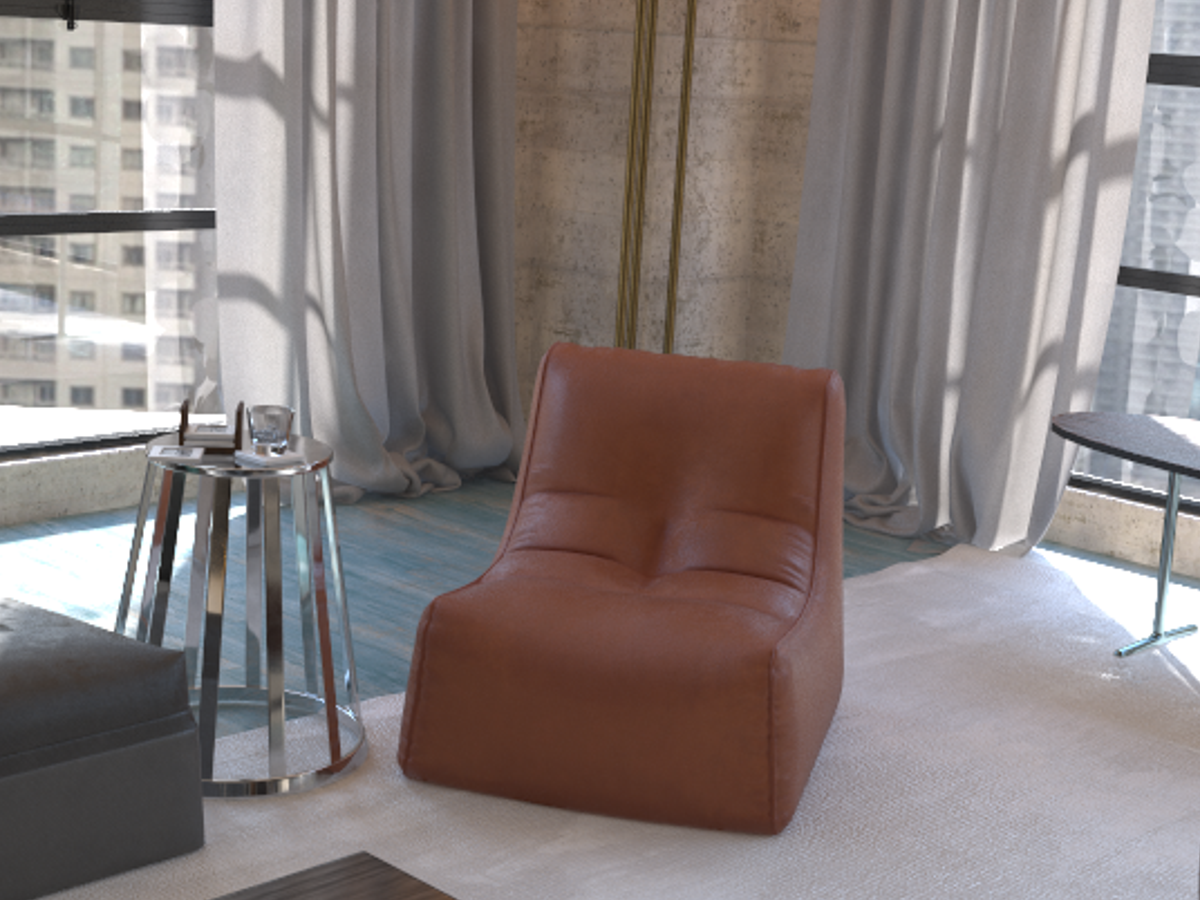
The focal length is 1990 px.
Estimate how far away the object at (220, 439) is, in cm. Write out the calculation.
Edge pixels: (161, 437), (308, 448)
Real size ≈ 28.2 cm
Apparent size = √((308 - 161)² + (448 - 437)²) = 147 px
Distance = focal length · real size / apparent size = 1990 · 28.2 / 147 = 381.8 cm
